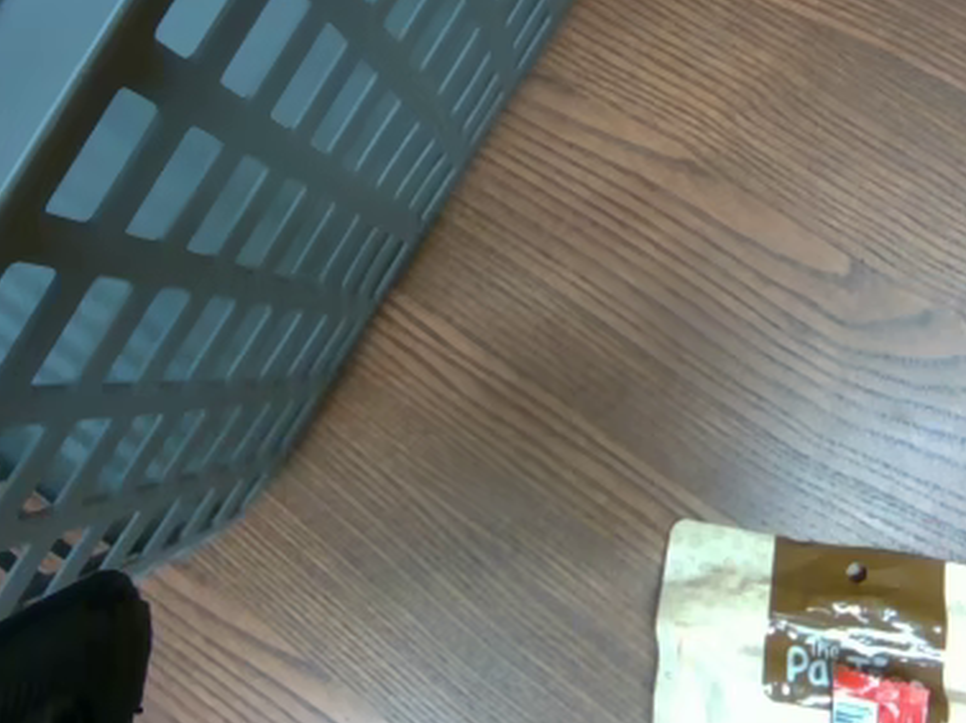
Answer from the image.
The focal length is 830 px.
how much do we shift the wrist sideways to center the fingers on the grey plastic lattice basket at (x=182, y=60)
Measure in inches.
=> 2.8 inches left.
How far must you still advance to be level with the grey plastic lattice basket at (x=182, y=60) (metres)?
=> 0.087 metres.
